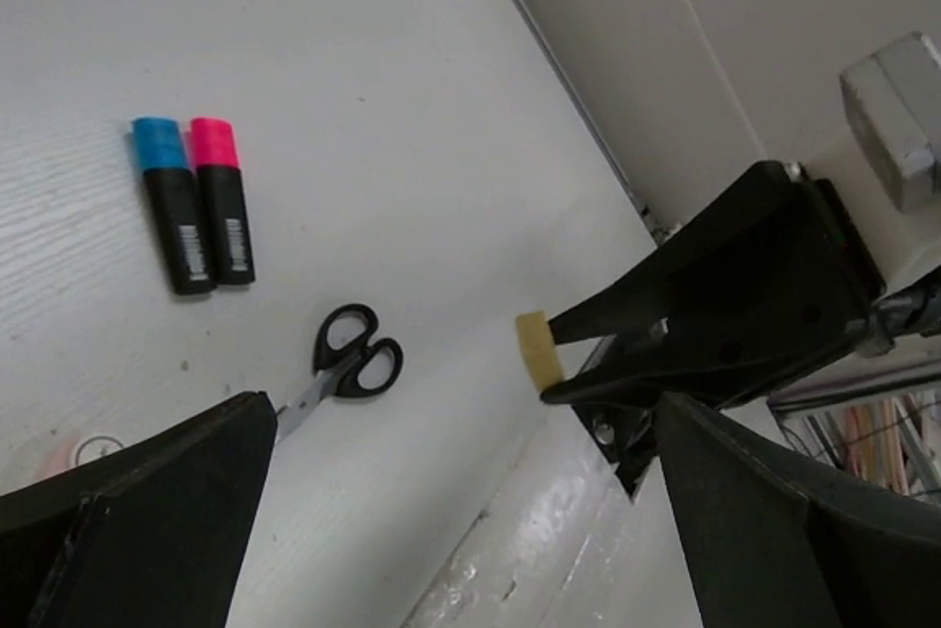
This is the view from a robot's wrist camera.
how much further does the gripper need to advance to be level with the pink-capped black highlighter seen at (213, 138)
25.7 centimetres forward.
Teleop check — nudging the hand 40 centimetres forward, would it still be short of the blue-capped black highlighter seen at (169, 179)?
No
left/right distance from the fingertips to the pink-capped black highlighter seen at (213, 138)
Probably 16.1 centimetres to the left.
